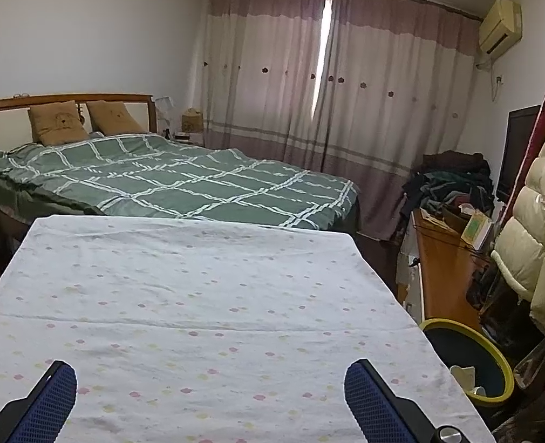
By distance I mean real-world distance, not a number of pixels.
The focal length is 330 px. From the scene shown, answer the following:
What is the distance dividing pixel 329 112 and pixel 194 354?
3.192 m

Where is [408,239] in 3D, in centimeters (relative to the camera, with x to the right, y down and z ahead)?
(88.6, 8.9, 203.0)

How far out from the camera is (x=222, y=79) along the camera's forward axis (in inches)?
136.12

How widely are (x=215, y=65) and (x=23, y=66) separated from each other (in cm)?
212.2

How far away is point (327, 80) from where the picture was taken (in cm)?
310.7

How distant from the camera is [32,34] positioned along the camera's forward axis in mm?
1722

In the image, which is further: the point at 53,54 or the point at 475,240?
the point at 53,54

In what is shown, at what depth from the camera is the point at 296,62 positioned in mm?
3175

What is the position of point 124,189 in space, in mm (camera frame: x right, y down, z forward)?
(-668, -162, 1417)

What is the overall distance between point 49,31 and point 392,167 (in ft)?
10.456

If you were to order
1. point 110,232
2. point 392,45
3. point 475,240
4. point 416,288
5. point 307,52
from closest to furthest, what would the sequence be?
point 110,232 < point 416,288 < point 475,240 < point 392,45 < point 307,52

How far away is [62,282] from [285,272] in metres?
0.347

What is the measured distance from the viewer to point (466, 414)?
0.991 feet

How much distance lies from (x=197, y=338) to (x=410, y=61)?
3.315 m

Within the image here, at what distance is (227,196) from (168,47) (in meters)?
2.560

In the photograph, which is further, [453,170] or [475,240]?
[453,170]

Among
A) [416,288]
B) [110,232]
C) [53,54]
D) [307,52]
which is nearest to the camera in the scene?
[110,232]

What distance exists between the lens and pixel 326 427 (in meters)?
0.265

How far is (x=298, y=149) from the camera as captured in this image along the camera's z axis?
11.021 ft

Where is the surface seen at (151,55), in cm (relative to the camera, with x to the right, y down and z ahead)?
(-113.2, -176.3, 296.8)

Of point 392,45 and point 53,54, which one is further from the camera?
point 392,45

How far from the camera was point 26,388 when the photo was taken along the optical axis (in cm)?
21.2

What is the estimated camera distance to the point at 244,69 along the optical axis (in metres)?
3.360
